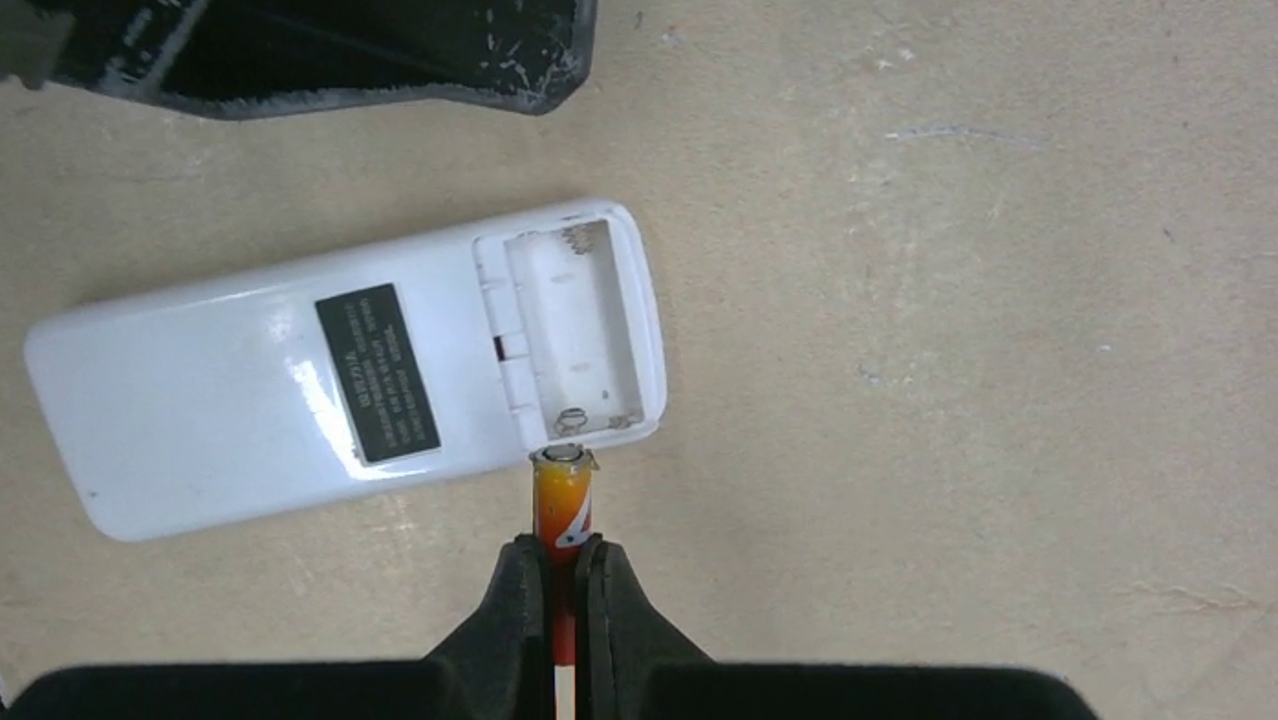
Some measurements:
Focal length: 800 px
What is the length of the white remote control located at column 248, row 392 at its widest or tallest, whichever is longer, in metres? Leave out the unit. 0.132
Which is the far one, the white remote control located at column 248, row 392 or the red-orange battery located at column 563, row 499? white remote control
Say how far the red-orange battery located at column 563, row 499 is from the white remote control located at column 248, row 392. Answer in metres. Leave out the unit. 0.075
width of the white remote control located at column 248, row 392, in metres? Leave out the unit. 0.051
